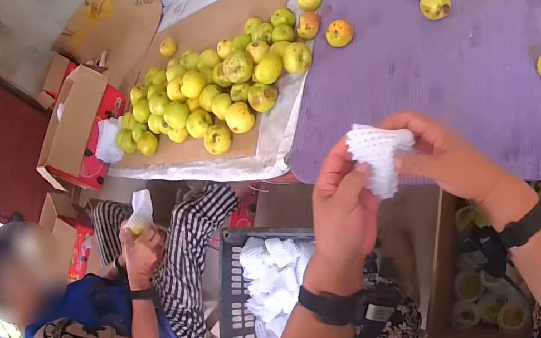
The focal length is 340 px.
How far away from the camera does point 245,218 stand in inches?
46.97

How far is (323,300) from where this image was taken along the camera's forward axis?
34.4cm

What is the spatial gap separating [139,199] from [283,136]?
0.491m

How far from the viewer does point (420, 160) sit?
313 mm

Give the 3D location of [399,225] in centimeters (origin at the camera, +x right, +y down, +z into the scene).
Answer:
(35.6, 16.7, 91.4)

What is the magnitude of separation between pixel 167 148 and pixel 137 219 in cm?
21.6

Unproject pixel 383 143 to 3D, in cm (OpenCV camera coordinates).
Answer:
(10.6, -2.3, 31.0)

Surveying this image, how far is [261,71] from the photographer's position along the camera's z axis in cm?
69.8

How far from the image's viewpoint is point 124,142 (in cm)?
103.9

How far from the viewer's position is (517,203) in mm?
275

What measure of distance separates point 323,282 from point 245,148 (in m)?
0.475

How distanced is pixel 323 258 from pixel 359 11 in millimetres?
562

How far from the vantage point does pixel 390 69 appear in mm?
584

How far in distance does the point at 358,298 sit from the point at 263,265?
1.886 ft

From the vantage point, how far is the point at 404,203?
913 millimetres

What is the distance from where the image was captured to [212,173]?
79.9cm

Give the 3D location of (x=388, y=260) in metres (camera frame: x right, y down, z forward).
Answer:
(0.292, 0.246, 0.836)
